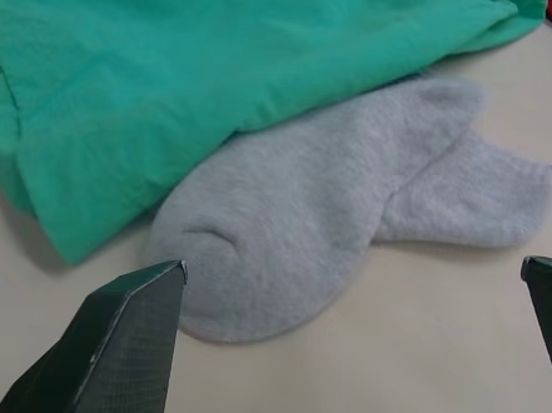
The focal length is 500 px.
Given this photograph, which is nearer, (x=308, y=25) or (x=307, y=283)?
(x=307, y=283)

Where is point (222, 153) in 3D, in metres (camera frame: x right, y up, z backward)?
(-0.021, 0.021, -0.197)

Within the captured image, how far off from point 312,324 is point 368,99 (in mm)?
102

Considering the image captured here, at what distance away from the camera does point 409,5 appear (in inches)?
11.13

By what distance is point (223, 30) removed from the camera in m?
0.284

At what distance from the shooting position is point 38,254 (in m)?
0.193

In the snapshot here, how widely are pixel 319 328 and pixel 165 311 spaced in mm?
92

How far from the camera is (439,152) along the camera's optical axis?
197 mm

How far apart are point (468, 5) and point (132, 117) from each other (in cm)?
19.8

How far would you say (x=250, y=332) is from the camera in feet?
0.534

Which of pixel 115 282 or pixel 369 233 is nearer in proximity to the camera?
pixel 115 282

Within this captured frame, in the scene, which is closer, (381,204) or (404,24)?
(381,204)

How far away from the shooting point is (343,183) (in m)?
0.178

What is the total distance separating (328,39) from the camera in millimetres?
259

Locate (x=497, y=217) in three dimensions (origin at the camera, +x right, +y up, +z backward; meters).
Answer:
(0.085, -0.004, -0.186)

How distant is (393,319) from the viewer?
0.564 ft

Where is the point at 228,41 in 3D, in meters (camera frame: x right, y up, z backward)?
(-0.025, 0.088, -0.272)

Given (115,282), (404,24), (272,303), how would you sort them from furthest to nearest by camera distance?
(404,24) → (272,303) → (115,282)

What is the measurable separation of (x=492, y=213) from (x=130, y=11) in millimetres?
235

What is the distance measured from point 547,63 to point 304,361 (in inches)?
9.82

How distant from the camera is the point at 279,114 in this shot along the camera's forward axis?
21.0cm

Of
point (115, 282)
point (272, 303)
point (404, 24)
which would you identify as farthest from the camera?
point (404, 24)

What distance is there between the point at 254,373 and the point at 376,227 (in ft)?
0.217
